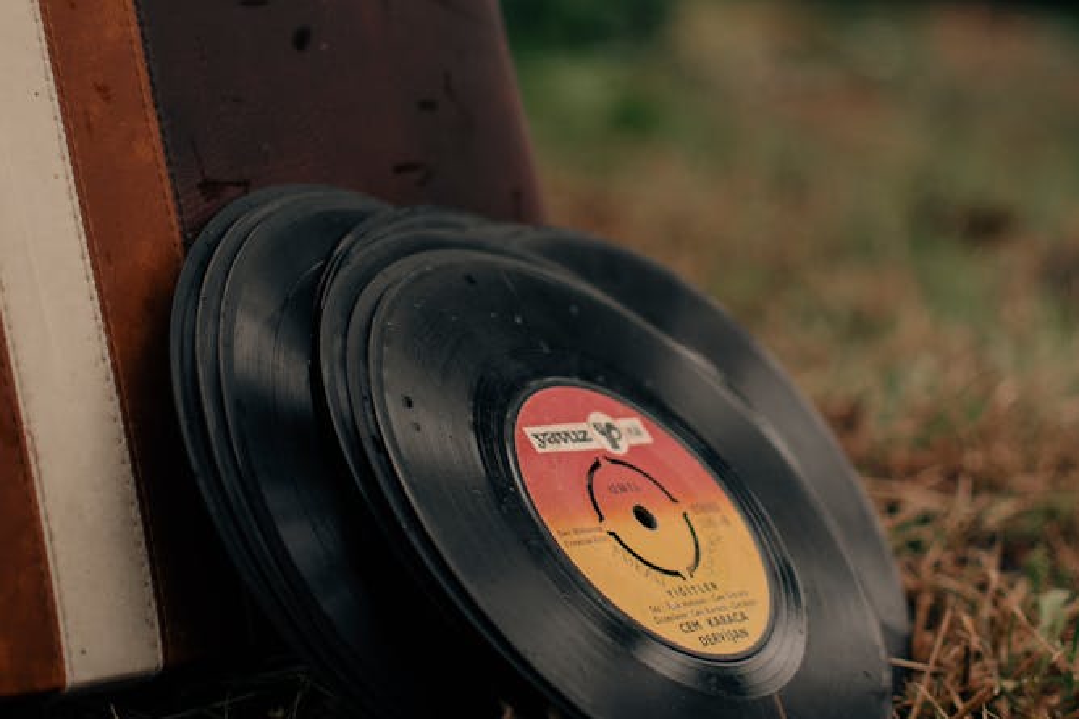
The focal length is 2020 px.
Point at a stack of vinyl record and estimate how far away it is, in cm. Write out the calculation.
Position in the image: (529, 488)
Edge pixels: (183, 286), (890, 697)
Size in the image = √((890 − 183)² + (697 − 286)²) = 818 px
Actual size ≈ 21.0 cm
Distance from the camera = focal length × actual size ÷ size in the image = 2020 × 21.0 ÷ 818 = 51.9 cm
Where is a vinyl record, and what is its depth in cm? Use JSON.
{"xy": [320, 503], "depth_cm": 48.7}
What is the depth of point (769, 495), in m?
0.58
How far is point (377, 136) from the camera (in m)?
0.60
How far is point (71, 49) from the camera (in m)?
0.52
